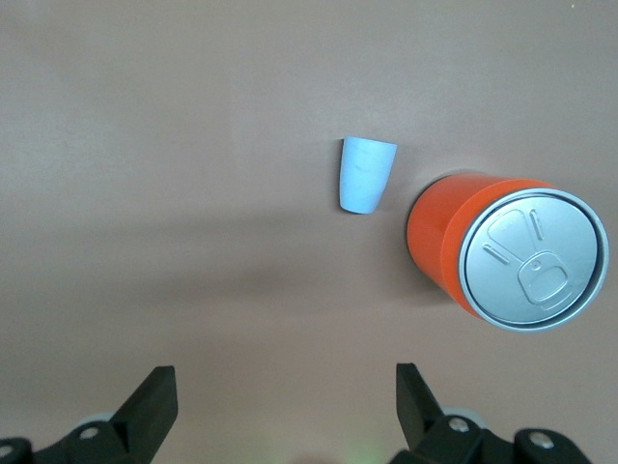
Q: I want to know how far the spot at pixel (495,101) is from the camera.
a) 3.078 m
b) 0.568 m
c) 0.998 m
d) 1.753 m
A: b
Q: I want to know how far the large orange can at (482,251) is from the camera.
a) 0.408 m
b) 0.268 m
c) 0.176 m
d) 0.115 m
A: a
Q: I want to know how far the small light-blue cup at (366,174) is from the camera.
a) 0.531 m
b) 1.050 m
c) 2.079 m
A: a
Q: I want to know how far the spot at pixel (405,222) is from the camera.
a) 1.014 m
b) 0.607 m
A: b
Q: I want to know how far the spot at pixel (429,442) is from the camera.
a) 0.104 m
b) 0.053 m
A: a
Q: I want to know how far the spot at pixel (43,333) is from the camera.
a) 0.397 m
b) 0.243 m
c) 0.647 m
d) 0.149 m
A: c
